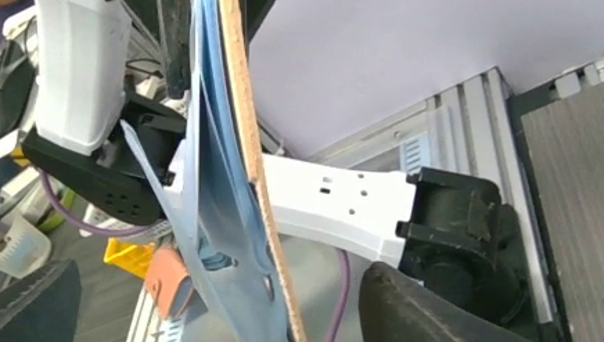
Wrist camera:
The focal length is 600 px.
1. From this vantage point, how far off is the spot at pixel <565, 195>? Answer in cm.
Roughly 57.4 centimetres.
2. From the camera's point of view, how much farther is the spot at pixel <14, 254> than the spot at pixel <238, 25>? Answer in cm.
316.2 centimetres.
3. is the spot at pixel <171, 184> more distant from the lens than the spot at pixel <198, 111>
(Y/N)
Y
4. Looking at this photo, is the spot at pixel <68, 128> or the spot at pixel <407, 326> farther from where the picture was taken?
The spot at pixel <68, 128> is the farther one.
